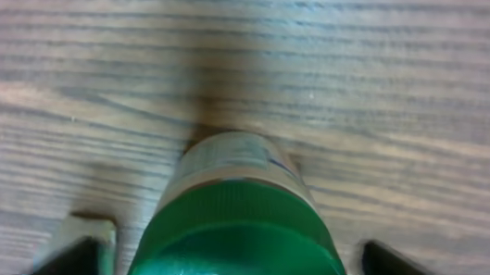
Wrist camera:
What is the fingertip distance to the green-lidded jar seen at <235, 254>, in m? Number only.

0.023

